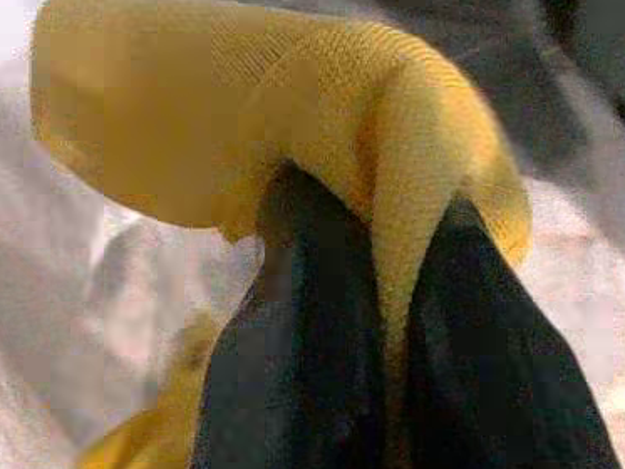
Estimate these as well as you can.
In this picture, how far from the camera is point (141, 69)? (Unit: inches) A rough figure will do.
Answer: ~4 in.
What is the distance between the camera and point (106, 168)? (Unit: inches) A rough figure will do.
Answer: ~5 in.
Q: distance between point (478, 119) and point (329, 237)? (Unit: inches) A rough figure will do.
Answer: ~1 in.
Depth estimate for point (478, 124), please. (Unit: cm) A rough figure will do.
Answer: ~8 cm.
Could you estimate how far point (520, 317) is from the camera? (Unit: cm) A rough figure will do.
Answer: ~6 cm.
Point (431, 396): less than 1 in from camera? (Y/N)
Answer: N.
